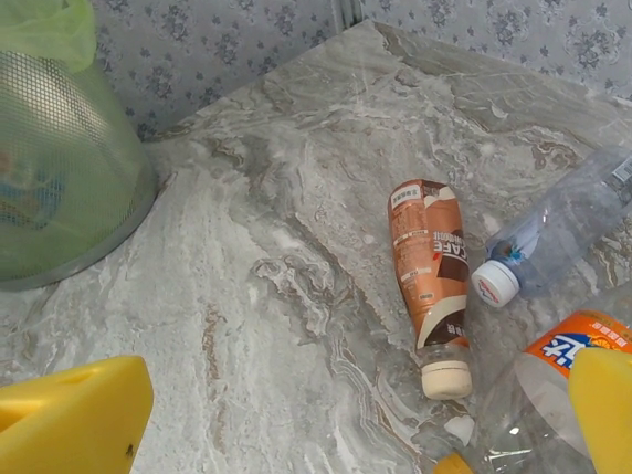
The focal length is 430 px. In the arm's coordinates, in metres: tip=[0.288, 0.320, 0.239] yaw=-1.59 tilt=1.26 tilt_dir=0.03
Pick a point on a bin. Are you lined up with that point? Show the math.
Bin: at (55, 165)
Spot straight below the gripper: below the image
Error right in the image ≈ -0.273 m
Error up in the image ≈ 0.250 m
Image right, in the arm's axes = (cos(yaw), sin(yaw)) = (cos(-1.59), sin(-1.59)) = (-0.019, -1.000)
Image up, in the arm's axes = (-sin(yaw), cos(yaw)) = (1.000, -0.019)
Move = error right × image right + error up × image up = -0.273 × (-0.019, -1.000) + 0.250 × (1.000, -0.019) = (0.255, 0.268) m
Target = tip + move = (0.288, 0.320) + (0.255, 0.268) = (0.543, 0.588) m
Distance to move = √(0.255² + 0.268²) = 0.370 m
Lined up (within 0.02 m)? 0.370 ≥ 0.02, so no
